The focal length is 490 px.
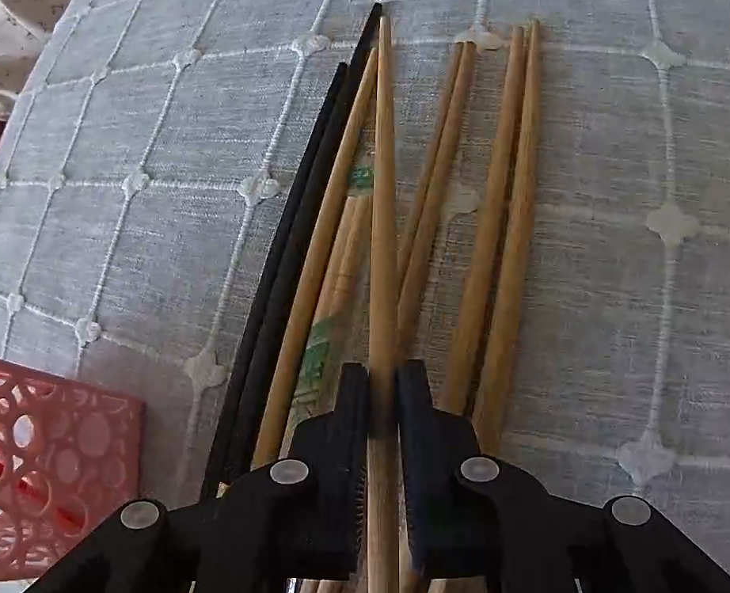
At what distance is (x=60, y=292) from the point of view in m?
0.204

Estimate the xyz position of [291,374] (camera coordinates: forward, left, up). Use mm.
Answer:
(152, 23, -25)

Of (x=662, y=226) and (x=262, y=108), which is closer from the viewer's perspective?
(x=662, y=226)

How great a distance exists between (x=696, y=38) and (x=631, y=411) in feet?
0.466

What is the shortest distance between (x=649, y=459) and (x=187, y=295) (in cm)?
16.5

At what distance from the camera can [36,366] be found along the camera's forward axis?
19.9 cm

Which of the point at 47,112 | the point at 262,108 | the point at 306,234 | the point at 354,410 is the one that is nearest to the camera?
the point at 354,410

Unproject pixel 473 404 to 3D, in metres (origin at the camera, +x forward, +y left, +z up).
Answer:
(0.134, -0.030, -0.031)

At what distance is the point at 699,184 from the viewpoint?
0.127m

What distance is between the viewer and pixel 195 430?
162mm

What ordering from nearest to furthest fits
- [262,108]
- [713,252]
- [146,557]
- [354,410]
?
[146,557]
[354,410]
[713,252]
[262,108]

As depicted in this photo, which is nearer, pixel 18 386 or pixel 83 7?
pixel 18 386

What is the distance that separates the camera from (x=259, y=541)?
6.7 centimetres

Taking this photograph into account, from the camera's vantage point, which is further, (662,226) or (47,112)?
(47,112)

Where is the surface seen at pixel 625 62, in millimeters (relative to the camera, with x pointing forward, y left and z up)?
(144, -95, 83)

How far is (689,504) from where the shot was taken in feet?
0.351

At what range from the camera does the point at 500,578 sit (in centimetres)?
5.8

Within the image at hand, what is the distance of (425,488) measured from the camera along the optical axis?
3.08 inches

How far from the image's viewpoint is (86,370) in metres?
0.186

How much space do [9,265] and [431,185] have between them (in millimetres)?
238

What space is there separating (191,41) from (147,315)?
0.143 metres

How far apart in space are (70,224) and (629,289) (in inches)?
9.61

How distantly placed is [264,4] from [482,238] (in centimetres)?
16.5
